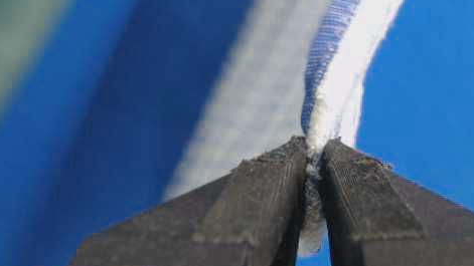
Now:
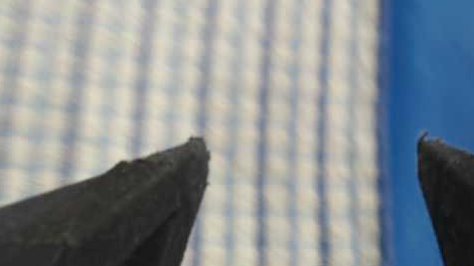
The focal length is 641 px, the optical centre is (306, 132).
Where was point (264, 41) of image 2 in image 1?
out of view
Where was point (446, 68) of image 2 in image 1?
out of view
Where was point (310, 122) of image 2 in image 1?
out of view
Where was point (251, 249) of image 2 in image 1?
out of view
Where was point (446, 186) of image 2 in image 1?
on the gripper
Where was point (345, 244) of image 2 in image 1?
out of view
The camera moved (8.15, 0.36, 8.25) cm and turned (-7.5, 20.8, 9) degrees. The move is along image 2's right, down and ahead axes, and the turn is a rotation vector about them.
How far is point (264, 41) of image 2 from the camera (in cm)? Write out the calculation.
Same point in image 1: out of view, so can't triangulate
Depth by eye: about 28.6 cm
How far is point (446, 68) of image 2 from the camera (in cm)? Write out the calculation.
Same point in image 1: out of view, so can't triangulate
Depth by eye: about 30.1 cm
